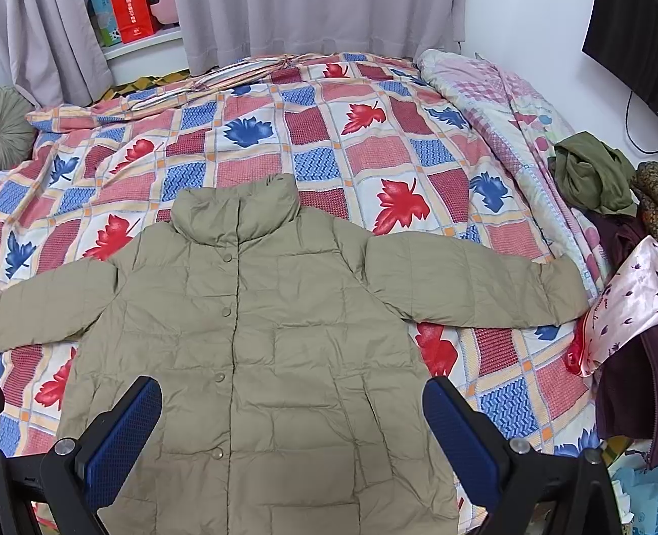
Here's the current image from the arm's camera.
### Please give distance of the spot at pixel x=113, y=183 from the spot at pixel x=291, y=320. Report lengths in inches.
Straight line: 21.6 inches.

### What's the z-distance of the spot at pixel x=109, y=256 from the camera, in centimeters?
51.1 centimeters, roughly.

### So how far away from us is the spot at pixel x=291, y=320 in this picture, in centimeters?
Depth: 43.8 centimeters.

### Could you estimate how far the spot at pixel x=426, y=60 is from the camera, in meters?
0.932 meters.

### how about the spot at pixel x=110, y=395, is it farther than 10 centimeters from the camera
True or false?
True.

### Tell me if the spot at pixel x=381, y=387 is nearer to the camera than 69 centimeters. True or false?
True.

